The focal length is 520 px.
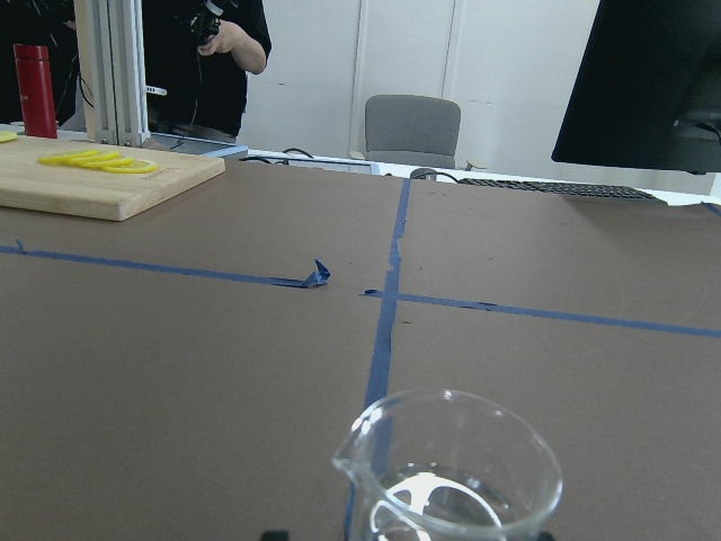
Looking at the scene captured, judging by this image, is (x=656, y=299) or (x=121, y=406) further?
(x=656, y=299)

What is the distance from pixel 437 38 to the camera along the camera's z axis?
2387 mm

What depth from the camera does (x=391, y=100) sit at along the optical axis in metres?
2.295

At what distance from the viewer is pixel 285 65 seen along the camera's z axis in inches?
97.62

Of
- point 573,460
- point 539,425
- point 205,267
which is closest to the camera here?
point 573,460

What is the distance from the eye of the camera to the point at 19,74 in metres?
1.134

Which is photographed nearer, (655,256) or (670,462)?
(670,462)

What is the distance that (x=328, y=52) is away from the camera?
8.010 ft

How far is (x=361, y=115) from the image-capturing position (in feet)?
8.309

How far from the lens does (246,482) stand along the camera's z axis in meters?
0.192

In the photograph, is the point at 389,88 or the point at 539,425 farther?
the point at 389,88

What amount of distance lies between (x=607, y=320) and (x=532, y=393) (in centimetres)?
12.1

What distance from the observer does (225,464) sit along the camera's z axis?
0.199m

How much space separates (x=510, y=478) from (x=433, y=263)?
24.0 centimetres

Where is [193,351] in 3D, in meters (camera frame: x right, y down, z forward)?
(-0.088, 0.043, 0.272)

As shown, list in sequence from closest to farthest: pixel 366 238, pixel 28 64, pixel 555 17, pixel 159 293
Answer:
1. pixel 159 293
2. pixel 366 238
3. pixel 28 64
4. pixel 555 17

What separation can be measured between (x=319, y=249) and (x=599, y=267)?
241 millimetres

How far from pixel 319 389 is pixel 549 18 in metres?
2.533

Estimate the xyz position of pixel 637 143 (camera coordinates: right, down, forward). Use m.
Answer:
(0.403, -0.183, 0.763)

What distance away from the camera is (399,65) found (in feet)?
8.007

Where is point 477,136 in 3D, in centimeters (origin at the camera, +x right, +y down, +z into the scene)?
(56.0, -64.0, 253.1)

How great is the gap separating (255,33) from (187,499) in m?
1.781

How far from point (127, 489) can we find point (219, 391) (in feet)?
0.210
